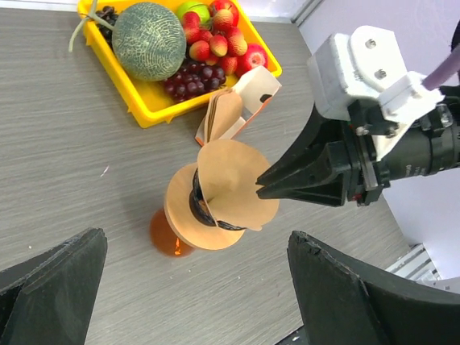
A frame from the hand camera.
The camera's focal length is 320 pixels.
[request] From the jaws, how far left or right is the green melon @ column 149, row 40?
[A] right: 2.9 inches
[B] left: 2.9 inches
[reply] [B] left: 2.9 inches
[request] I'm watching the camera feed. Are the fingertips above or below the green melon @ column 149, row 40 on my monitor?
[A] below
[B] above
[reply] [A] below
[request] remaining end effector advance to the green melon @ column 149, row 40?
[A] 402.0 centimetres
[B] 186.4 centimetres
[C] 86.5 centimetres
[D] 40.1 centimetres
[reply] [D] 40.1 centimetres
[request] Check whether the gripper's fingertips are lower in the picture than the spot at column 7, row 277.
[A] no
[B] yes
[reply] [A] no
